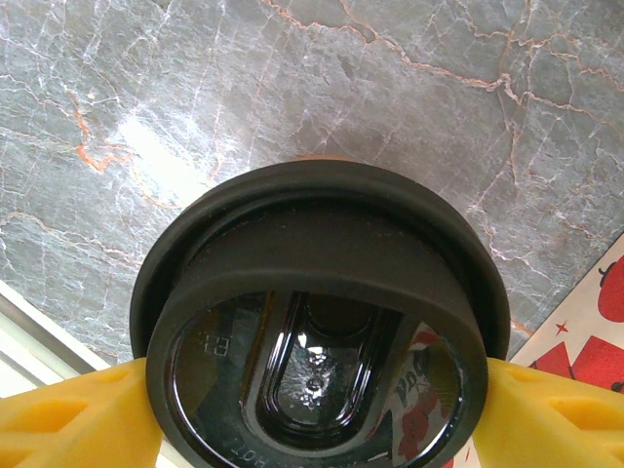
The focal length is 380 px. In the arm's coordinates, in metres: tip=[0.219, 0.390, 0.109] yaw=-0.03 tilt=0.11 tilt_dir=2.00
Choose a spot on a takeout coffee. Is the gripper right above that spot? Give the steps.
Takeout coffee: at (321, 323)
Going straight down, the gripper lands at: (317, 374)
Gap right in the image ≈ 0.000 m
Gap up in the image ≈ 0.018 m
Image right, in the arm's axes = (cos(yaw), sin(yaw)) = (cos(-0.03), sin(-0.03)) = (1.000, -0.030)
Image up, in the arm's axes = (-sin(yaw), cos(yaw)) = (0.030, 1.000)
Move = gap right * image right + gap up * image up = 0.000 * (1.000, -0.030) + 0.018 * (0.030, 1.000) = (0.001, 0.018) m
New position = tip + move = (0.219, 0.390) + (0.001, 0.018) = (0.220, 0.408) m
Length of the move = sqrt(0.001^2 + 0.018^2) = 0.018 m
Lined up (within 0.02 m)? 0.018 < 0.02, so yes
